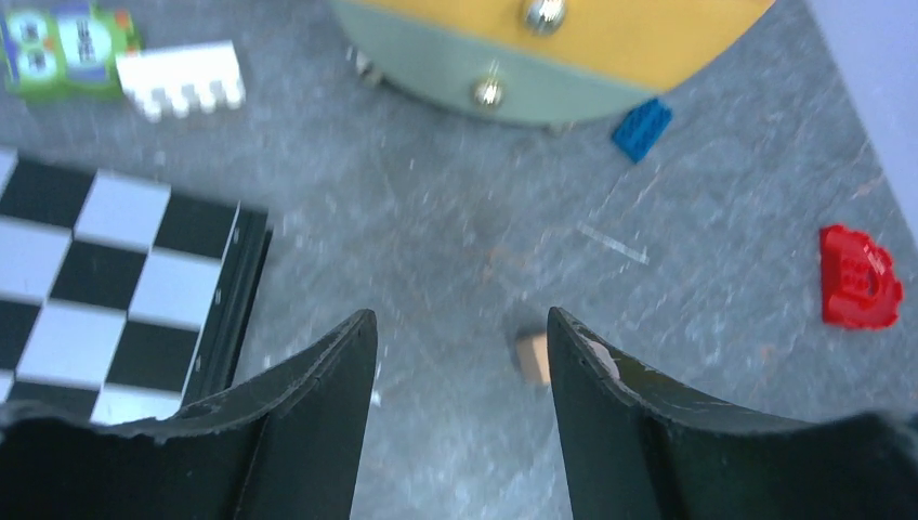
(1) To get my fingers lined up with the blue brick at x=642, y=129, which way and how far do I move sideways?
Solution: right 156 mm
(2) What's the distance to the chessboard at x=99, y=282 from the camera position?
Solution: 235 mm
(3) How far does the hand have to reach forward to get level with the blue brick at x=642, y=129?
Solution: 263 mm
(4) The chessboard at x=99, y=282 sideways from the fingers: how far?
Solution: left 184 mm
